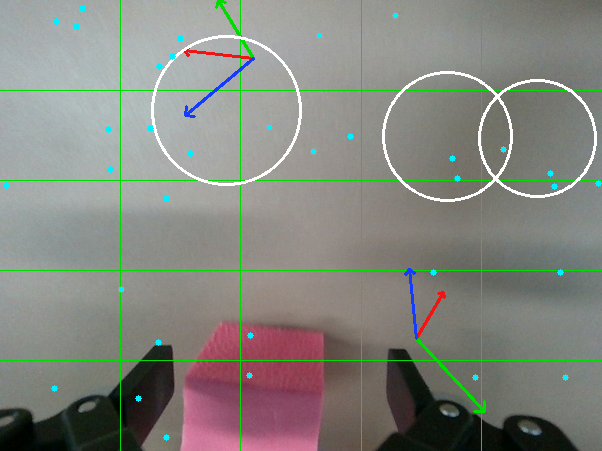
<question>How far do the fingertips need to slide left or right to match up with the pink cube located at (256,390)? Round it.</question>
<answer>1 cm to the left</answer>
